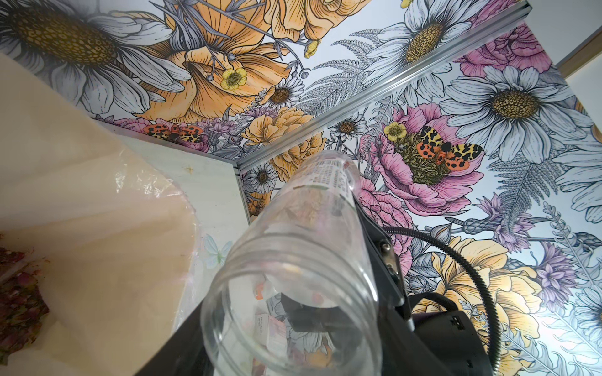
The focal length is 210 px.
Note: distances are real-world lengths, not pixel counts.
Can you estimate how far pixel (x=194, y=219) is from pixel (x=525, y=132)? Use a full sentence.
Taking depth into account, pixel (x=525, y=132) and pixel (x=194, y=219) are 0.797 m apart.

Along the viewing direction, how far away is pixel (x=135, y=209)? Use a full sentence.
From the viewpoint of this photo, pixel (x=135, y=209) is 0.198 m away.

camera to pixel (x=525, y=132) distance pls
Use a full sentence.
From the viewpoint of this photo, pixel (x=525, y=132) is 0.551 m away.

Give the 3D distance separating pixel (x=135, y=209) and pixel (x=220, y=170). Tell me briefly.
The distance separating pixel (x=135, y=209) and pixel (x=220, y=170) is roughly 0.528 m.

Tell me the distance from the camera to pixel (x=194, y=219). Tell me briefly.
The range from the camera to pixel (x=194, y=219) is 0.209 m.

